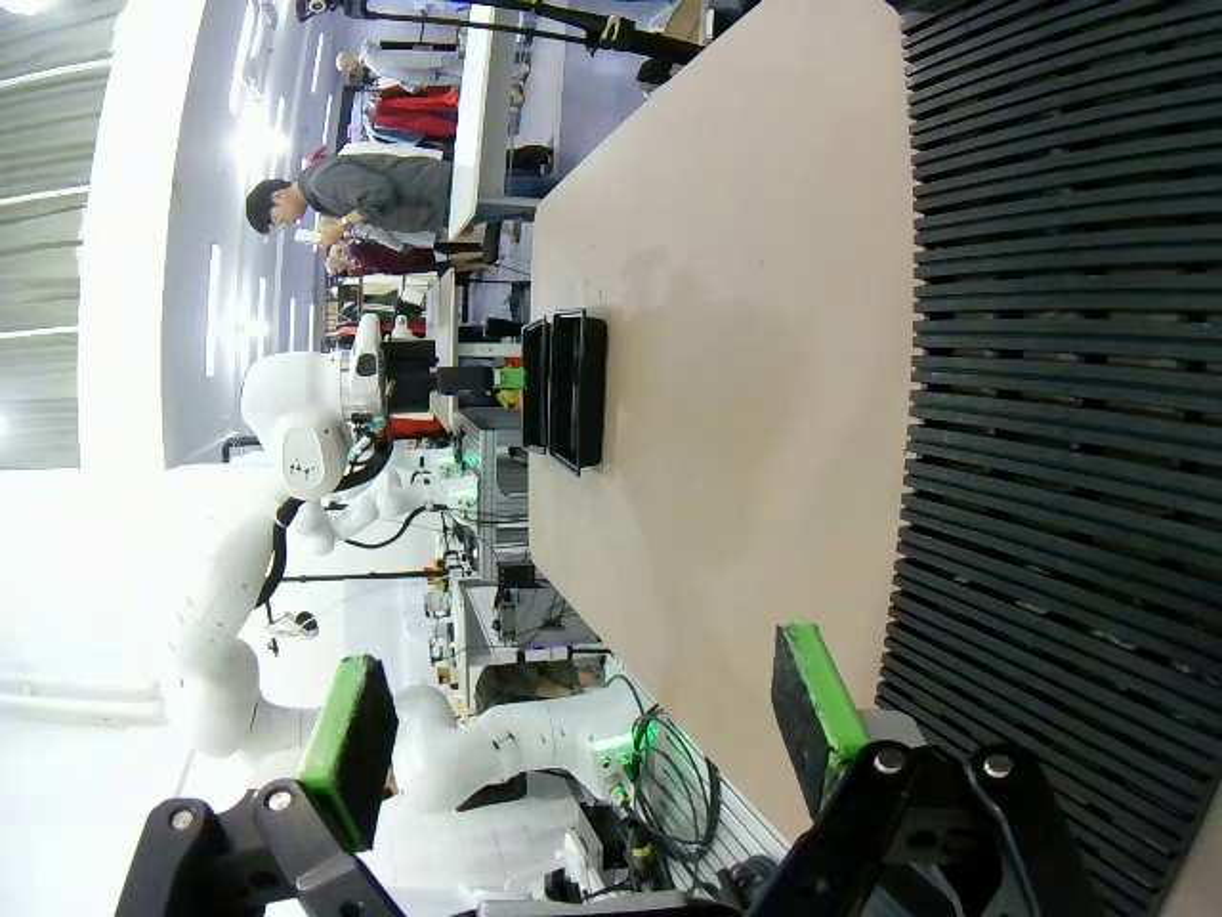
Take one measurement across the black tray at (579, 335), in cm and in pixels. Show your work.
Actual span ≈ 19.3 cm
Opposite edges: (577, 310), (577, 472)
Apparent span = 472 - 310 = 162 px
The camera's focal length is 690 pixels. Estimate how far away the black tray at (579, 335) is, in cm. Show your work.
Depth = focal length × actual span / apparent span = 690 × 19.3 / 162 = 82.2 cm
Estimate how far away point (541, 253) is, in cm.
104.3
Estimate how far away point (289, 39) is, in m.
5.642
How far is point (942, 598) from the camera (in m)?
0.281
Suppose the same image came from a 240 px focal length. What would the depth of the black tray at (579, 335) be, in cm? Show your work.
Depth = focal length × actual span / apparent span = 240 × 19.3 / 162 = 28.6 cm
